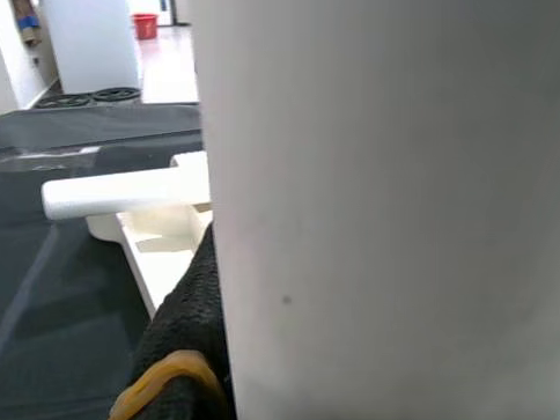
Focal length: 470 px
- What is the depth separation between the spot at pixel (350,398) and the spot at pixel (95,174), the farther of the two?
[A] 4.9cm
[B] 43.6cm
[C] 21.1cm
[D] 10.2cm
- B
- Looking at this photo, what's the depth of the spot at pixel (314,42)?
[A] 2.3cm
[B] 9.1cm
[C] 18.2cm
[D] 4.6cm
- D
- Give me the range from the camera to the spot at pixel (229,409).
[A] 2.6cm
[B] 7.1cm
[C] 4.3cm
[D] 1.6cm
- B
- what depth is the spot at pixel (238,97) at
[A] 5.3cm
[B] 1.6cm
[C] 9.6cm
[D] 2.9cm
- A
